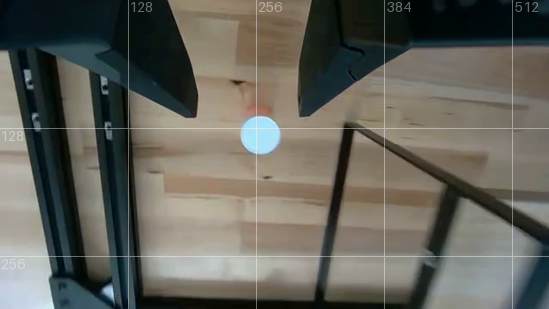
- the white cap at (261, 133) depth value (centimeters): 18
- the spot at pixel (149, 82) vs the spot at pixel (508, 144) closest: spot at pixel (149, 82)
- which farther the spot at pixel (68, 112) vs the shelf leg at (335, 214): shelf leg at (335, 214)
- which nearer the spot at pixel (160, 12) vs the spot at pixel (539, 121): spot at pixel (160, 12)
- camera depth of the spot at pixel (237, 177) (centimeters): 26
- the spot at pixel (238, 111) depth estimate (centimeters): 24
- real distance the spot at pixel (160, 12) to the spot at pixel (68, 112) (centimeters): 21
